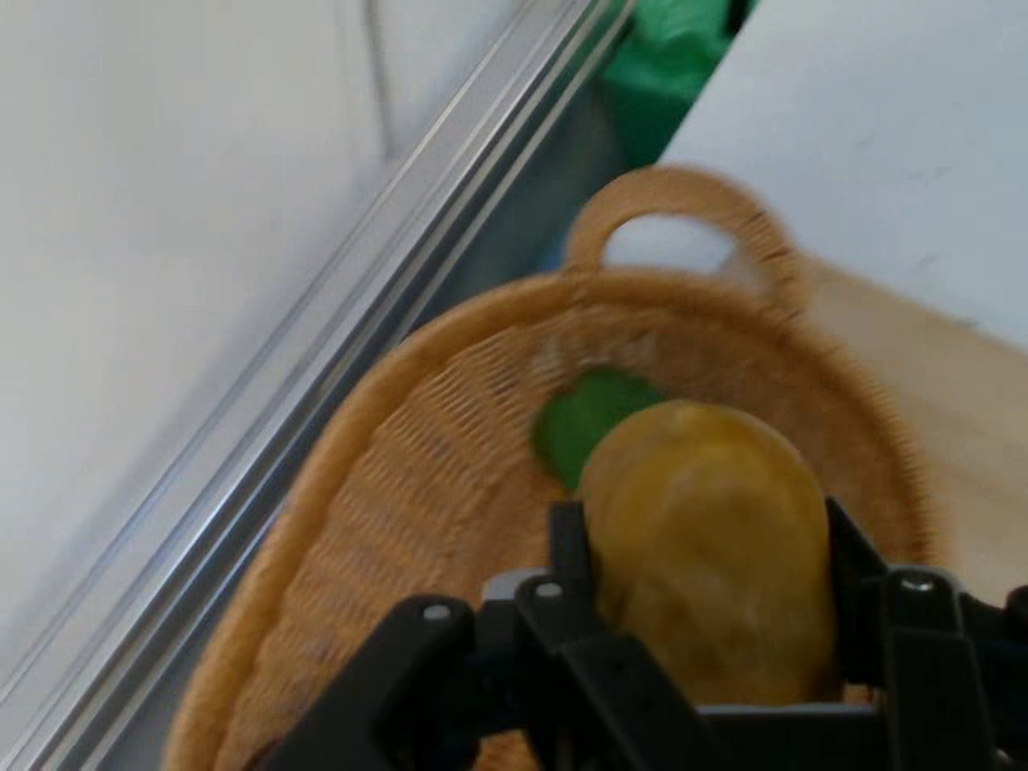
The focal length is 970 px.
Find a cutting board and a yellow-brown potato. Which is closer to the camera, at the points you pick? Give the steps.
Cutting board: at (954, 381), depth ≈ 46.4 cm
Yellow-brown potato: at (704, 506), depth ≈ 15.5 cm
Depths: 15.5 < 46.4
Closer: yellow-brown potato
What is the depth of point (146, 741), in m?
0.503
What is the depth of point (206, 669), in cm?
40.2
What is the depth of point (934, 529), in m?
0.402
